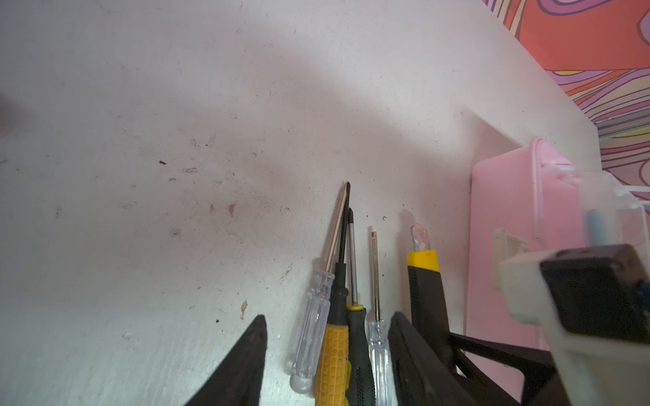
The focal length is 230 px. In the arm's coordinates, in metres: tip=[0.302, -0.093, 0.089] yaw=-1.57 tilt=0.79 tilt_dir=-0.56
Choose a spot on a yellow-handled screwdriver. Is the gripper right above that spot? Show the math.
Yellow-handled screwdriver: at (332, 373)
Spot straight below the gripper: (272, 293)
Offset right in the picture ≈ 0.038 m
Offset up in the picture ≈ -0.049 m
Picture right, in the arm's axes = (cos(yaw), sin(yaw)) = (cos(-1.57), sin(-1.57)) = (0.001, -1.000)
Picture up, in the arm's axes = (-sin(yaw), cos(yaw)) = (1.000, 0.001)
Move = offset right × picture right + offset up × picture up = 0.038 × (0.001, -1.000) + (-0.049) × (1.000, 0.001) = (-0.049, -0.038) m
New position = tip + move = (0.302, -0.093) + (-0.049, -0.038) = (0.253, -0.131) m
Distance to move = √((-0.049)² + (-0.038)²) = 0.062 m
Lined up (within 0.02 m)? 0.062 ≥ 0.02, so no
